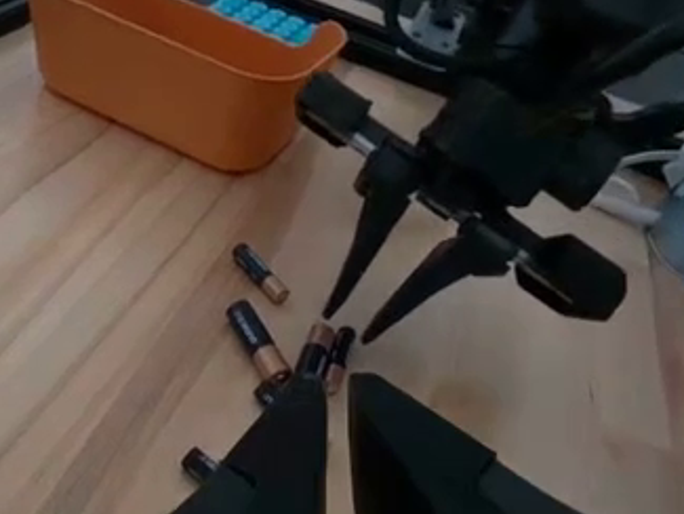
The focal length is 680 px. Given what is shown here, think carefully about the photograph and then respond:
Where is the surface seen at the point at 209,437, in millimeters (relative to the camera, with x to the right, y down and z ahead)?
(-59, 80, 296)

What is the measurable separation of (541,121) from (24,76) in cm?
36.9

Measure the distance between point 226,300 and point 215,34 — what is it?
26.7 cm

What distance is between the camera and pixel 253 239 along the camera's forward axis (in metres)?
0.41

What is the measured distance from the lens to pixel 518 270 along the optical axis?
0.37 metres

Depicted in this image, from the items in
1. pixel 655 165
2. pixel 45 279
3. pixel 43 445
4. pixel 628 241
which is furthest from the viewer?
pixel 655 165

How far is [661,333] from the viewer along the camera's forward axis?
0.47 m

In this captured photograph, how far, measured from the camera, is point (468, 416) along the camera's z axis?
14.05 inches

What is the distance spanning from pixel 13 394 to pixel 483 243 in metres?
0.23

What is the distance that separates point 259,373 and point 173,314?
5.6 centimetres

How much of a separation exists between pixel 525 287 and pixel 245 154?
196mm

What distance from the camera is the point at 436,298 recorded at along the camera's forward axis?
0.42m

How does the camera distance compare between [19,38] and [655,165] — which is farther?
[655,165]

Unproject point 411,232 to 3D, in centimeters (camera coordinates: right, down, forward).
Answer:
(4.6, -1.6, 47.2)

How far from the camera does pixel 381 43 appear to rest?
0.68 meters

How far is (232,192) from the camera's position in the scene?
0.44 meters

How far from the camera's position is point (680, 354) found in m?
0.46

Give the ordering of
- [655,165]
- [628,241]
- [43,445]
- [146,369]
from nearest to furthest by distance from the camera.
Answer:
[43,445] → [146,369] → [628,241] → [655,165]

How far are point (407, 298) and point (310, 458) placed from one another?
27.9 cm

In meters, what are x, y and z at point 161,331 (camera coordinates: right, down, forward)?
(-0.091, 0.038, 0.334)

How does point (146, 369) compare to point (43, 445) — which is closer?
point (43, 445)

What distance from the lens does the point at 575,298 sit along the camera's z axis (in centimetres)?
33.8
